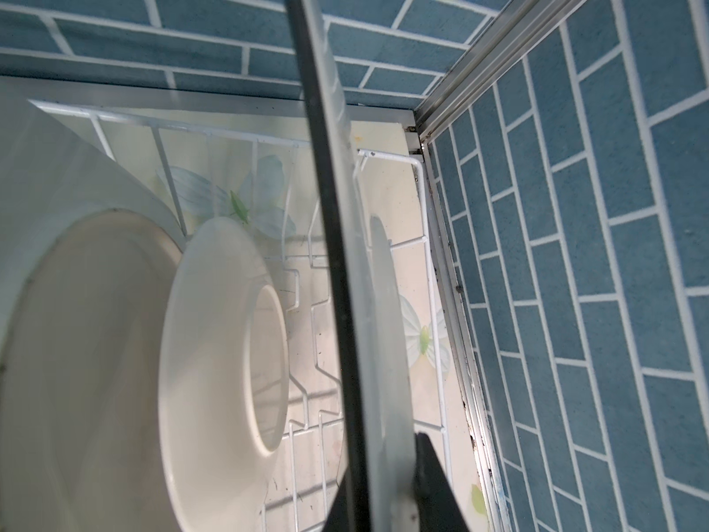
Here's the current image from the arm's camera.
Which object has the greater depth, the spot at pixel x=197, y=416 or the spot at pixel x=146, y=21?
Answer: The spot at pixel x=146, y=21
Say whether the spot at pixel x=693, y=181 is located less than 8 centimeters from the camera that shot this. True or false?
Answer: False
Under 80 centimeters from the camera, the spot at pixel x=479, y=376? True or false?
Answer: True
